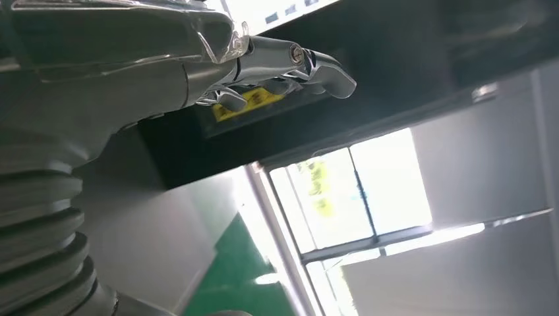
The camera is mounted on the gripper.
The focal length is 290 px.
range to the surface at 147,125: 40.7 cm.
